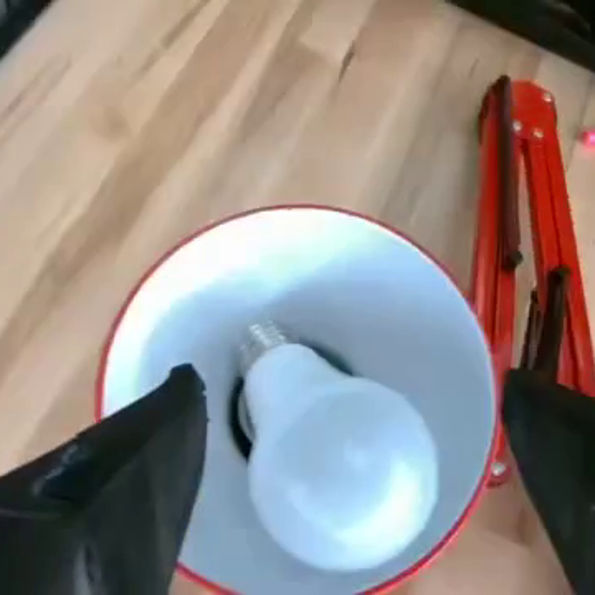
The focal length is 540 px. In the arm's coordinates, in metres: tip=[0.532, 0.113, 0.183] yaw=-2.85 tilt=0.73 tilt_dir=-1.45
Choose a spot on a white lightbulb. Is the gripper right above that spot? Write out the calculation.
White lightbulb: pixel (341, 455)
Going straight down, the gripper lands at: (324, 418)
Error right in the picture ≈ 0.004 m
Error up in the picture ≈ -0.011 m
Picture right, in the arm's axes = (cos(yaw), sin(yaw)) = (cos(-2.85), sin(-2.85)) = (-0.958, -0.287)
Picture up, in the arm's axes = (-sin(yaw), cos(yaw)) = (0.287, -0.958)
Move = error right · picture right + error up · picture up = 0.004 · (-0.958, -0.287) + (-0.011) · (0.287, -0.958) = (-0.007, 0.009) m
Target = tip + move = (0.532, 0.113) + (-0.007, 0.009) = (0.525, 0.122) m
Distance to move = √((-0.007)² + 0.009²) = 0.011 m
Lined up (within 0.02 m)? 0.011 < 0.02, so yes
